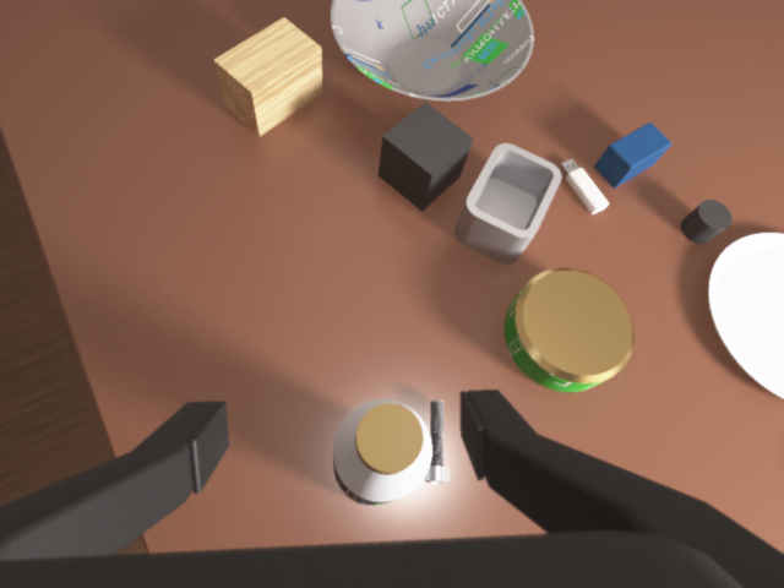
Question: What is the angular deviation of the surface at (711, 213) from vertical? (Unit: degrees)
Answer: 90

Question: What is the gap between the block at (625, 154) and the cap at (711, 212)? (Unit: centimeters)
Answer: 5.3

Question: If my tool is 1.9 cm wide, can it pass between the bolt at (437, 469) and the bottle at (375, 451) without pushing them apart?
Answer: no

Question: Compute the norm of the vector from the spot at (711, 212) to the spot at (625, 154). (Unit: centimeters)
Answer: 8.2

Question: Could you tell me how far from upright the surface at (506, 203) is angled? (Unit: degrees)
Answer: 90

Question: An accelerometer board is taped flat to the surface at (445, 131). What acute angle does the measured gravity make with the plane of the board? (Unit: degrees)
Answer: 90

